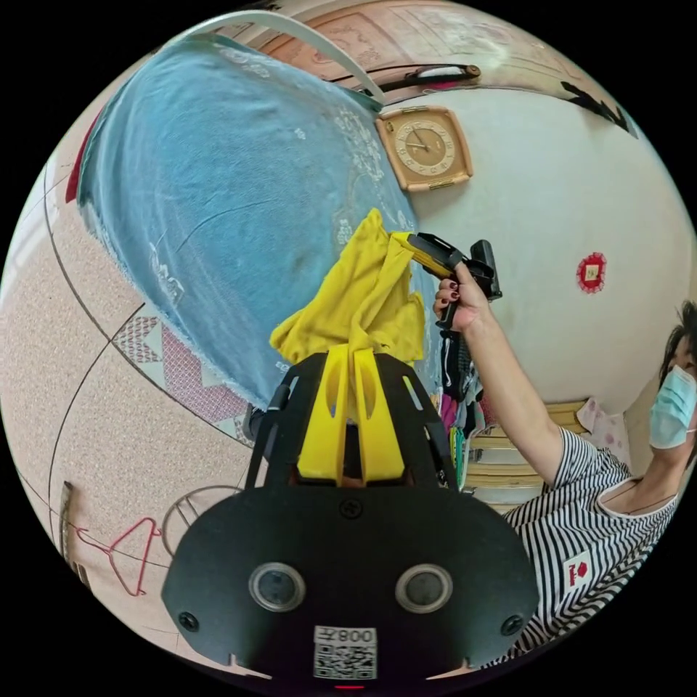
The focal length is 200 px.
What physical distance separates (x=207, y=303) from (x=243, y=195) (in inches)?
5.34

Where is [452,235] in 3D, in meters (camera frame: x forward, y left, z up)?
(0.940, -0.568, 0.655)

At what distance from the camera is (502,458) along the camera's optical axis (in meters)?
1.55

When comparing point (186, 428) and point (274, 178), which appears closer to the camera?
point (274, 178)

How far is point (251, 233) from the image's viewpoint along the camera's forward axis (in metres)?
0.17

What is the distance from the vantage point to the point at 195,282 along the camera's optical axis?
0.19m

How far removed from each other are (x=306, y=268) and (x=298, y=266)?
0.044 feet

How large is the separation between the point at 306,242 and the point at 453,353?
1210 millimetres

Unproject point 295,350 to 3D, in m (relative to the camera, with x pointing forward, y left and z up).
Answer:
(0.202, 0.055, 0.003)

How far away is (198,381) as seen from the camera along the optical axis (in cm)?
59.0

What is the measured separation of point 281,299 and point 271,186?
133mm

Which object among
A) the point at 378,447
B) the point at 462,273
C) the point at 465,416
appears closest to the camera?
the point at 378,447

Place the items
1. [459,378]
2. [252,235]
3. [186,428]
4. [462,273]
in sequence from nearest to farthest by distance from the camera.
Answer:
1. [252,235]
2. [462,273]
3. [186,428]
4. [459,378]

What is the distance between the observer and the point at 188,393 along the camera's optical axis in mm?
555

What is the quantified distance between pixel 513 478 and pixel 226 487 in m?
2.28

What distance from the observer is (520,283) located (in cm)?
96.2

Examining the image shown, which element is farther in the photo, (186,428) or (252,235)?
(186,428)

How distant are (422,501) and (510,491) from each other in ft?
7.96

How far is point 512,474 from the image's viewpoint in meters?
1.37

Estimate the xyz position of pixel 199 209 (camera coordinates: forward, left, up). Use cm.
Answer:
(12.4, 13.6, 12.9)

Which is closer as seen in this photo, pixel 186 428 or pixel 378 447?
pixel 378 447

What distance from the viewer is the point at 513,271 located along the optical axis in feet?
3.06

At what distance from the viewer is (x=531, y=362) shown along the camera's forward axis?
1.34 m
